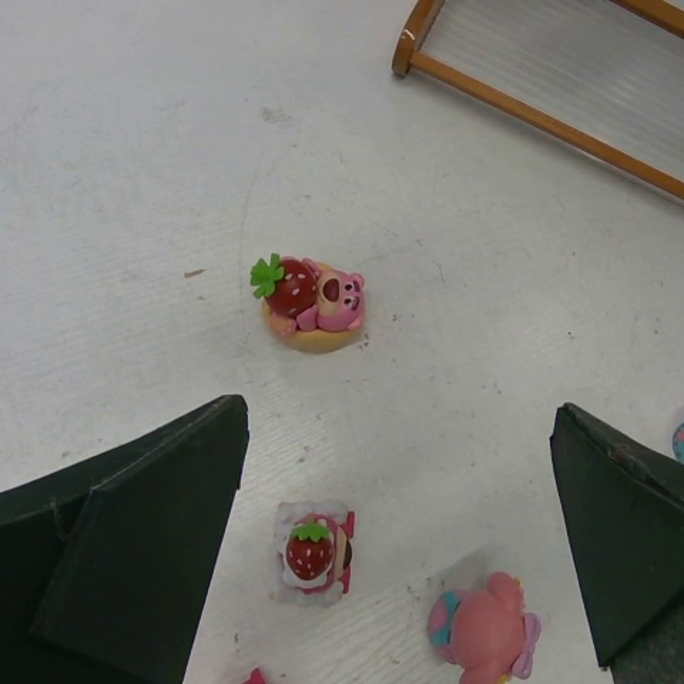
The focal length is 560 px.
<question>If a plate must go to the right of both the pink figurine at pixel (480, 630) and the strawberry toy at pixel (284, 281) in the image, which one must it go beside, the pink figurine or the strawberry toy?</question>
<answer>the pink figurine</answer>
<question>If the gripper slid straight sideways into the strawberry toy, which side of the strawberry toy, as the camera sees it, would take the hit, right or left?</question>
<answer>right</answer>
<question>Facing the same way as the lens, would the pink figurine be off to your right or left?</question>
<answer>right</answer>
